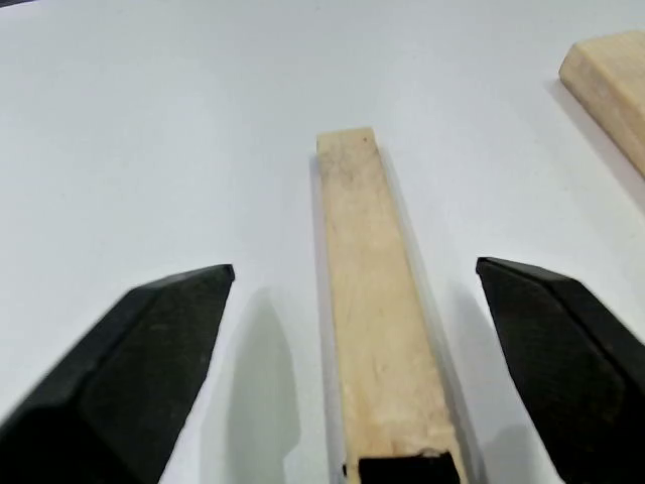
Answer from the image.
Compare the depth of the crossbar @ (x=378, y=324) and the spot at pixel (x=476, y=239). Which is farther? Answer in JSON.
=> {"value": "spot at pixel (x=476, y=239)"}
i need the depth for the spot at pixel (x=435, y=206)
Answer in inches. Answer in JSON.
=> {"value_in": 5.4}
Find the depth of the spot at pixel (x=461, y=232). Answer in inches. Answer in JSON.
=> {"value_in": 5.1}
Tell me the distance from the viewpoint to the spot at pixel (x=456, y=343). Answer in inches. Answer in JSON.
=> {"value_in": 4.2}
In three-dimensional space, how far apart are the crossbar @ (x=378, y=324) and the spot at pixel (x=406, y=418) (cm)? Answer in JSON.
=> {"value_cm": 2.6}
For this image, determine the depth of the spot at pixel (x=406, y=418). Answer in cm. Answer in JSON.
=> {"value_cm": 7.6}
